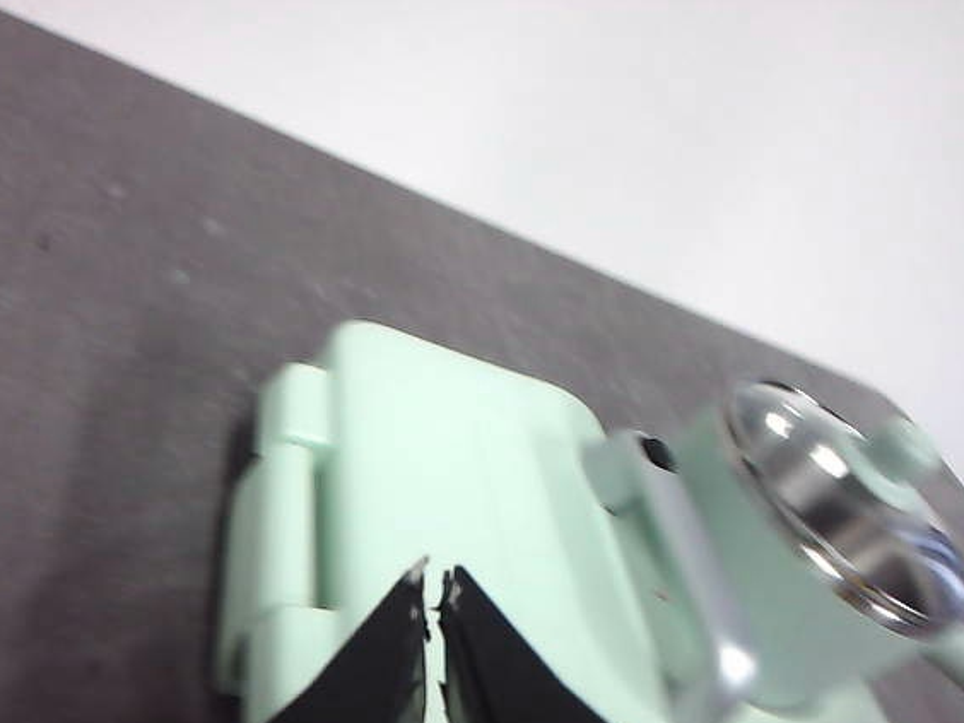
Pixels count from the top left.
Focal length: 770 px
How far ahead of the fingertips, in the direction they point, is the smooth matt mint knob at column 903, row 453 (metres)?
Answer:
Approximately 0.233 metres.
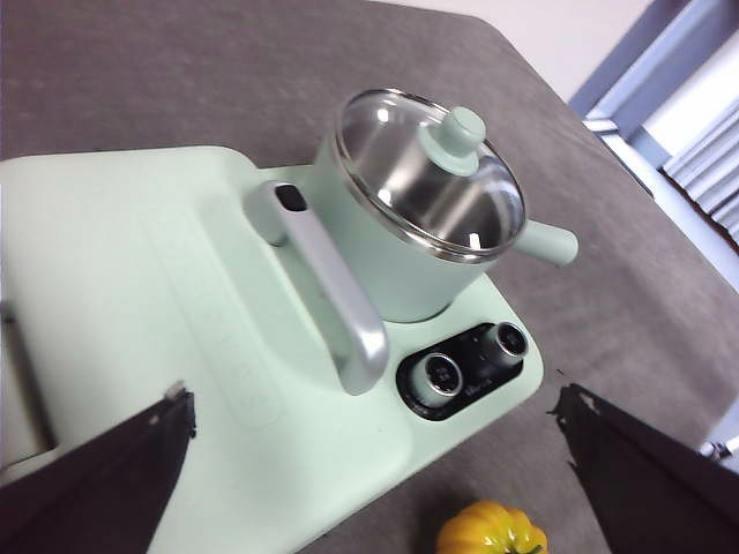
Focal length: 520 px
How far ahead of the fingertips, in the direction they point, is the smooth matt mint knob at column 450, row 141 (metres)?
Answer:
Approximately 0.253 metres.
